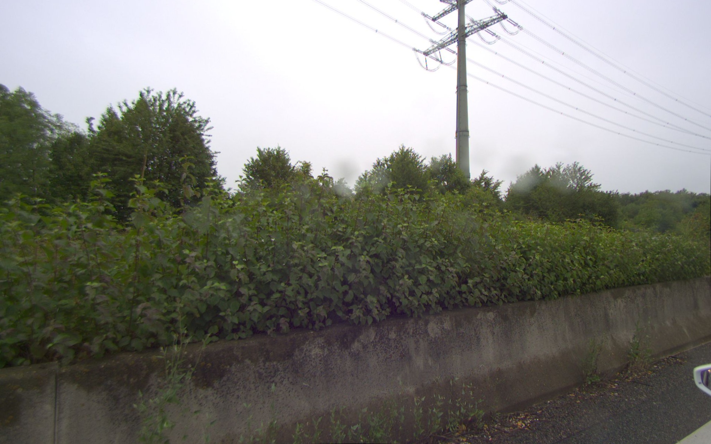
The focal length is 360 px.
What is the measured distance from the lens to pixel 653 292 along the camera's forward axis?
4.77 metres

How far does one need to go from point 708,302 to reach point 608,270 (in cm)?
297

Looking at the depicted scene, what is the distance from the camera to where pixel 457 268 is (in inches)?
120

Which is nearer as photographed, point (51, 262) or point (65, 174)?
point (51, 262)

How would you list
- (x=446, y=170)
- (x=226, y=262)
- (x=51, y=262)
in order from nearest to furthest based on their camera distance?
(x=51, y=262)
(x=226, y=262)
(x=446, y=170)

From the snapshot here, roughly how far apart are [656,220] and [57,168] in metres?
67.5

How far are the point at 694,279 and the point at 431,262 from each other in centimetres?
503

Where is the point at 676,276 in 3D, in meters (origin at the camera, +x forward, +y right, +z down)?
(5.15, 4.50, 0.71)

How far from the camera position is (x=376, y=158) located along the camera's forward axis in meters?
39.0

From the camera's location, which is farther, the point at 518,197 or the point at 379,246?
the point at 518,197

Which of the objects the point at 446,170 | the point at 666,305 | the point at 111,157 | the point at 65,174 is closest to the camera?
the point at 666,305

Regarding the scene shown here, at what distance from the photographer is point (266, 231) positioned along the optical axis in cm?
248

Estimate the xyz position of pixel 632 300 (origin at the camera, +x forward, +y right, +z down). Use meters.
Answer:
(4.43, 3.33, 0.88)

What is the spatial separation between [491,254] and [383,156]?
3592cm

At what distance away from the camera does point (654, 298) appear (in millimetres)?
4700

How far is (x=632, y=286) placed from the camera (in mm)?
4478

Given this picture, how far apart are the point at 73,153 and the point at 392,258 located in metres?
27.6

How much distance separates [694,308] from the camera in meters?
5.34

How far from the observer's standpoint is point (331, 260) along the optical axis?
2.74 metres

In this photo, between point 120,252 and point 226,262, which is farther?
point 226,262

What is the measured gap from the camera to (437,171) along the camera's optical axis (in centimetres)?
4361

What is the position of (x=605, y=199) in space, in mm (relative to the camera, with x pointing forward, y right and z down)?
(44594, 30195, -2922)

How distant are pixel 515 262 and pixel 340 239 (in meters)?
1.75
